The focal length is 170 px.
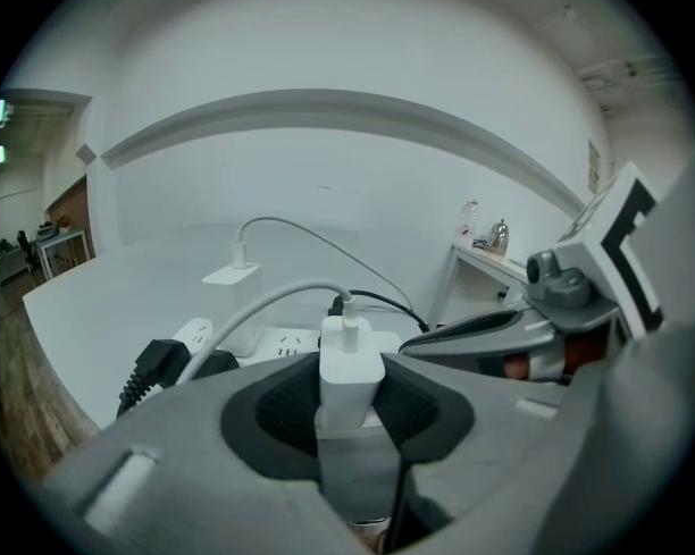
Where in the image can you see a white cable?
[257,303]

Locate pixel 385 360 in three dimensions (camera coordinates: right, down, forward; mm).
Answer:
(21, 46, 89)

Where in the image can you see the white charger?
[351,366]

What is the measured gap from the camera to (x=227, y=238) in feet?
1.90

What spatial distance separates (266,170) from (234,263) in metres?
1.04

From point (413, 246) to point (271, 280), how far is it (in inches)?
38.22

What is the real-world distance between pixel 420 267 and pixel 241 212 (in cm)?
124.3

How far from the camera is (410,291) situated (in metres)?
1.20

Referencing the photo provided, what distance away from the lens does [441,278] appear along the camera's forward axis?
45.70 inches

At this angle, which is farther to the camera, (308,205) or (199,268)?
(308,205)

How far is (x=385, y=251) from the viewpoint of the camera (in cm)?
107.5

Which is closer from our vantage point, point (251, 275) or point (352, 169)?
point (251, 275)

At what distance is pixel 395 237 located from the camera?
1.04m

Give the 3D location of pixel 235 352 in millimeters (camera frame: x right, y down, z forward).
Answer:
(-88, 60, 116)

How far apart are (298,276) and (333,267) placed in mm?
96

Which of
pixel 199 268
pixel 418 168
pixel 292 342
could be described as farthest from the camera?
pixel 418 168

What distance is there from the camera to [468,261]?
91.3cm

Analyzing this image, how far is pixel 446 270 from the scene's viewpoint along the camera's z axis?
1.13 meters

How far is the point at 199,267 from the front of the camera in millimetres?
328
